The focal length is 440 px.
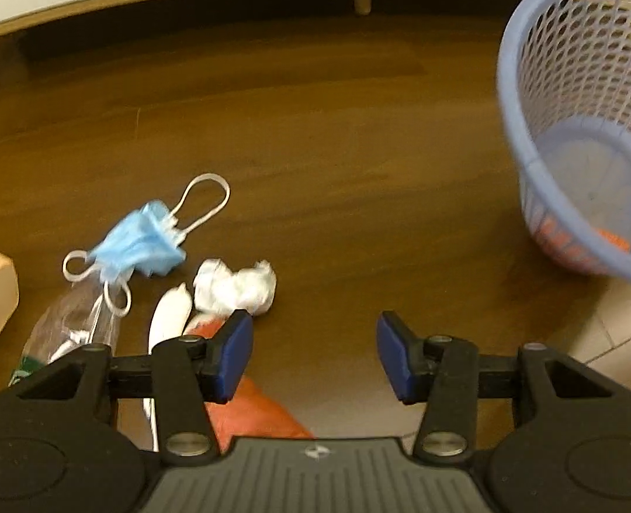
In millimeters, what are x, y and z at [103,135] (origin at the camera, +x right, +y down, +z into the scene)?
(-258, -141, 467)

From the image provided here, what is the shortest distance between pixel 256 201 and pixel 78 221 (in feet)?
0.607

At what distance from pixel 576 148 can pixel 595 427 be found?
38.7 centimetres

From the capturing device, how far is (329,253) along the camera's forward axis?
381 millimetres

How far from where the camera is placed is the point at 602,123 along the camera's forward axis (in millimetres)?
342

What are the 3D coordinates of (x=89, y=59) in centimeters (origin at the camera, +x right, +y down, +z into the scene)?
(-36.4, -30.3, 57.2)

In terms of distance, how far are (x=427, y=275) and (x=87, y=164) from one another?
382 mm

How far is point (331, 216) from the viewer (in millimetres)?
405

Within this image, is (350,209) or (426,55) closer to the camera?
(350,209)

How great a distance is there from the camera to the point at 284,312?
1.137 ft

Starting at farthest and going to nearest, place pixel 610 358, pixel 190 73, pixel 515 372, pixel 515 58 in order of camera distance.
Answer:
1. pixel 190 73
2. pixel 610 358
3. pixel 515 58
4. pixel 515 372

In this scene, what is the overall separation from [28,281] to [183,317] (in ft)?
0.569

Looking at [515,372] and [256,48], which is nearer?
[515,372]

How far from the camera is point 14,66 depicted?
1.886 ft

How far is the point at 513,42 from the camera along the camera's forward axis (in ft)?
0.802

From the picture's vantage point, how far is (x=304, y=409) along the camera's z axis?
0.990 ft

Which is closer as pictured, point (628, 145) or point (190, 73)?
point (628, 145)

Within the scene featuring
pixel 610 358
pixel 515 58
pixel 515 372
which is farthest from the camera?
pixel 610 358

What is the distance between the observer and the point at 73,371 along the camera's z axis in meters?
0.084

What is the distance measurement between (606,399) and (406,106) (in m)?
0.497

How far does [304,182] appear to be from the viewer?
1.405 ft

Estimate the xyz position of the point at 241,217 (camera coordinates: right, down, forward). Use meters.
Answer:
(-0.069, -0.036, 0.400)

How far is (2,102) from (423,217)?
2.078 ft
